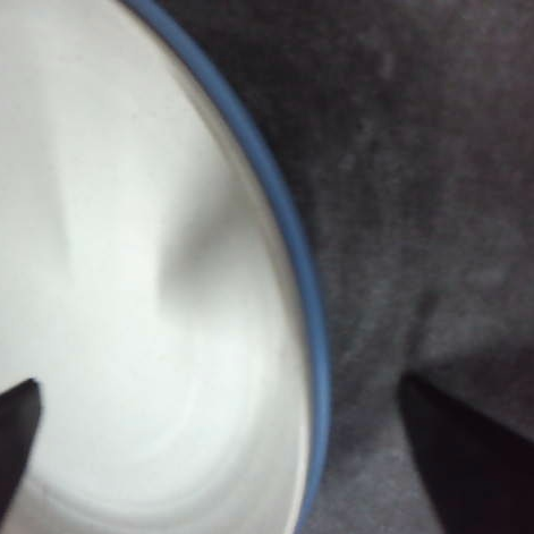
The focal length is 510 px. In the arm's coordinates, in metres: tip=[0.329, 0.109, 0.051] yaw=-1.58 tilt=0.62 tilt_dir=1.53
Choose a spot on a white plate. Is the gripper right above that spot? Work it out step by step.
White plate: pixel (64, 223)
Spot straight below the gripper: (261, 363)
Gap right in the picture ≈ -0.071 m
Gap up in the picture ≈ 0.027 m
Picture right, in the arm's axes = (cos(yaw), sin(yaw)) = (cos(-1.58), sin(-1.58)) = (-0.009, -1.000)
Picture up, in the arm's axes = (-sin(yaw), cos(yaw)) = (1.000, -0.009)
Move = gap right × picture right + gap up × picture up = -0.071 × (-0.009, -1.000) + 0.027 × (1.000, -0.009) = (0.028, 0.071) m
Target = tip + move = (0.329, 0.109) + (0.028, 0.071) = (0.357, 0.180) m
Distance to move = √(0.028² + 0.071²) = 0.076 m
Lined up (within 0.02 m)? 0.076 ≥ 0.02, so no
